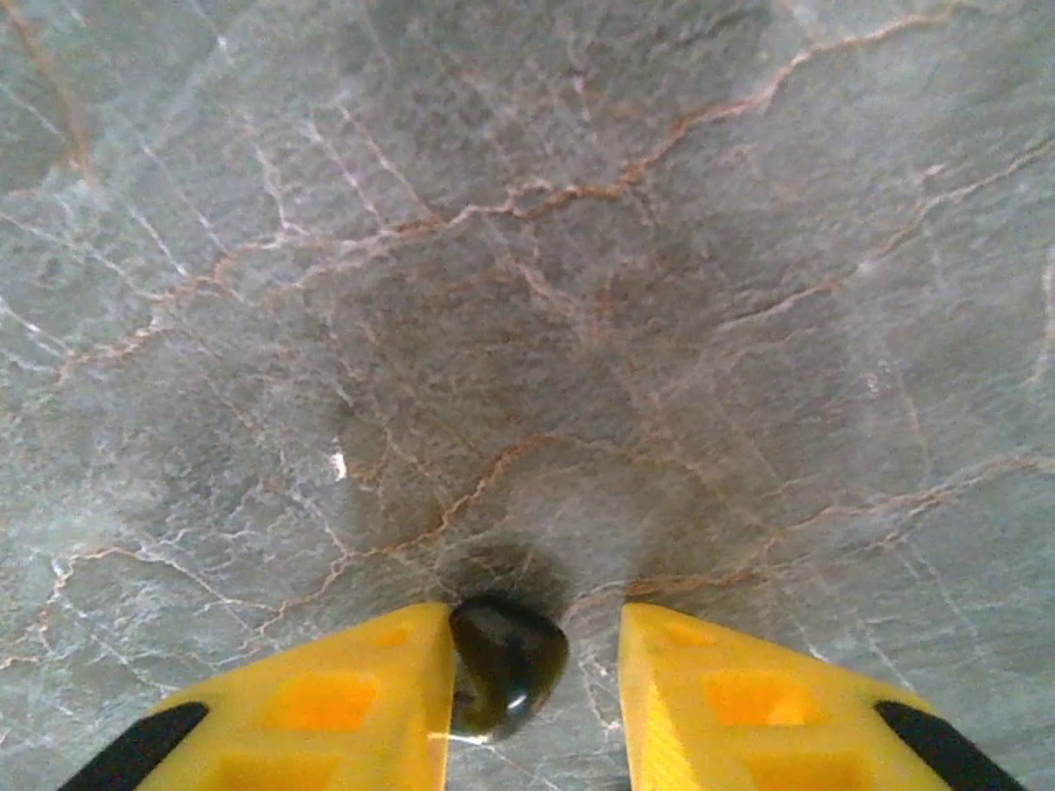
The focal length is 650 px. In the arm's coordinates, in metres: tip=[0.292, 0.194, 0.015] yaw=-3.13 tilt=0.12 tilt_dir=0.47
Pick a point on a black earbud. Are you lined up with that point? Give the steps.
Black earbud: at (511, 650)
Going straight down, the gripper lands at: (536, 632)
Gap right in the picture ≈ -0.002 m
Gap up in the picture ≈ 0.004 m
Picture right, in the arm's axes = (cos(yaw), sin(yaw)) = (cos(-3.13), sin(-3.13)) = (-1.000, -0.012)
Picture up, in the arm's axes = (-sin(yaw), cos(yaw)) = (0.012, -1.000)
Move = gap right × picture right + gap up × picture up = -0.002 × (-1.000, -0.012) + 0.004 × (0.012, -1.000) = (0.002, -0.004) m
New position = tip + move = (0.292, 0.194) + (0.002, -0.004) = (0.294, 0.190) m
Distance to move = √(0.002² + (-0.004)²) = 0.004 m
Lined up (within 0.02 m)? 0.004 < 0.02, so yes
